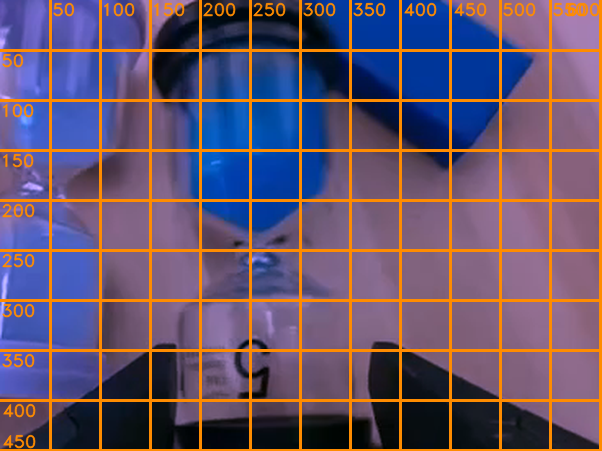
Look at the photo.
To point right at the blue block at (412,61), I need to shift 3.9 cm to the right and 6.0 cm up.
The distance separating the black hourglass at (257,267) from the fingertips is 2.1 cm.
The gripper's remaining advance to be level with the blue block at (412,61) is 5.4 cm.
